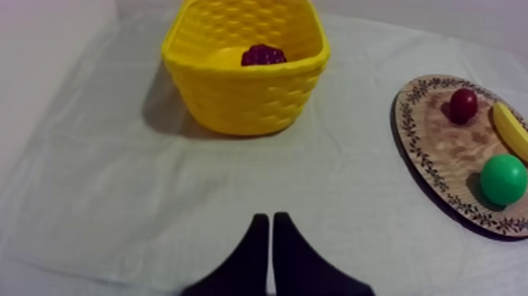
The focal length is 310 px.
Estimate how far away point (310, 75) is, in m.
0.32
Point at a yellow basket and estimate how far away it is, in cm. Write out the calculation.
Location: (236, 103)
Opposite edges: (166, 68), (324, 68)
Apparent span = 324 - 166 = 158 px
True span: about 17.1 cm
Depth = focal length * true span / apparent span = 310 * 17.1 / 158 = 33.6 cm
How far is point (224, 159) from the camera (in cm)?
36.2
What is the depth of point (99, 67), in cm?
49.9
